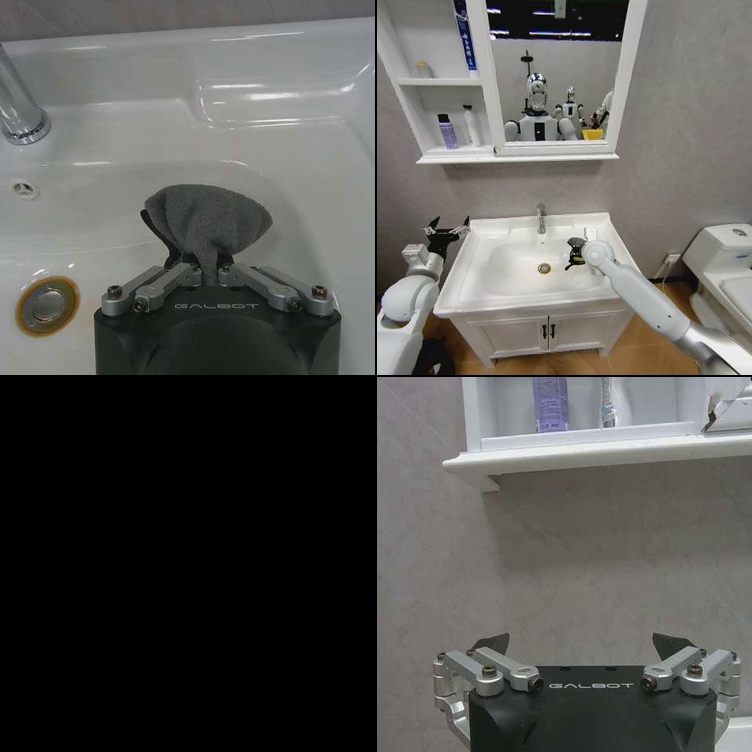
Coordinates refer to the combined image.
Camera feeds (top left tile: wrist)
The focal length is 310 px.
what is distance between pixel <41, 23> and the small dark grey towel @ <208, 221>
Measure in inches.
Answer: 11.5 inches
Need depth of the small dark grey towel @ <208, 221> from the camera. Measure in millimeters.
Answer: 181 millimeters
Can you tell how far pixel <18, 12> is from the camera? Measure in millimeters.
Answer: 312 millimeters
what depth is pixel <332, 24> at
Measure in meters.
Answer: 0.325 meters
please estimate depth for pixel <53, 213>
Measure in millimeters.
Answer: 347 millimeters
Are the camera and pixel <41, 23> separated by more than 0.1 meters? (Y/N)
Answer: Y
